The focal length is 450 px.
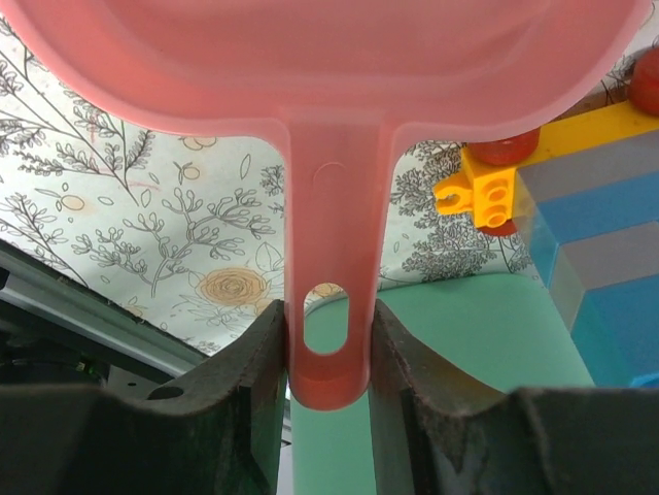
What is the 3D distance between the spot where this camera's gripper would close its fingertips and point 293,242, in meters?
0.044

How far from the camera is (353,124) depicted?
102mm

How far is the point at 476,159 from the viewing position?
181 millimetres

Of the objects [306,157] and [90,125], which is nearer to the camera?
[306,157]

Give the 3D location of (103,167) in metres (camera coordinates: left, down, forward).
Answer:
(0.093, -0.033, 0.182)

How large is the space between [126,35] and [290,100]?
41mm

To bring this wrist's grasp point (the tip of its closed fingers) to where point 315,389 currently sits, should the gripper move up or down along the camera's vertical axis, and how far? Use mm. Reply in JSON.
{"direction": "down", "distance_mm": 22}

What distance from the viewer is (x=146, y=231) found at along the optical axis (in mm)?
214

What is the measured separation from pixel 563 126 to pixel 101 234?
21.0cm

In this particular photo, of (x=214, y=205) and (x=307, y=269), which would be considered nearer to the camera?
(x=307, y=269)

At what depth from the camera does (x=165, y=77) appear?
0.341 feet

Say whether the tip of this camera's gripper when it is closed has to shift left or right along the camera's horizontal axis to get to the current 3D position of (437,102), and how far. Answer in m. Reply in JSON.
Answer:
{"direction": "right", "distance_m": 0.027}

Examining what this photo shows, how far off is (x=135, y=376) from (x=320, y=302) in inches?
5.78

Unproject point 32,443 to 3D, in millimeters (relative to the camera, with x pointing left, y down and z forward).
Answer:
(21, 14, 31)

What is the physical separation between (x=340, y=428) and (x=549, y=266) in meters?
0.137

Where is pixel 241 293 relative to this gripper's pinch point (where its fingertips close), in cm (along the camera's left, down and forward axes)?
(5.2, 0.7, 11.7)

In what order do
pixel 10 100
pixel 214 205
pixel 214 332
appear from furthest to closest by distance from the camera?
pixel 214 332
pixel 214 205
pixel 10 100

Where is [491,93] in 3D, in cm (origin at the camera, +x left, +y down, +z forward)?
(-4.0, -3.8, 10.9)

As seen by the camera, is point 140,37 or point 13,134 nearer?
point 140,37

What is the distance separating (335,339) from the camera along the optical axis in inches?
10.54

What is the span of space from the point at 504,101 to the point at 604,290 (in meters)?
0.072

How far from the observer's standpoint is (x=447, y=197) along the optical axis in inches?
7.85

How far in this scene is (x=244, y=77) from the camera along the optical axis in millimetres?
107

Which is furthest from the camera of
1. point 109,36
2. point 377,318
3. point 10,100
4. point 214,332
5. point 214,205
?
point 214,332

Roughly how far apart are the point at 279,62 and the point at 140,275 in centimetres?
17.2

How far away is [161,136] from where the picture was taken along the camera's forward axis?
174 millimetres

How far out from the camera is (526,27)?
0.111 m
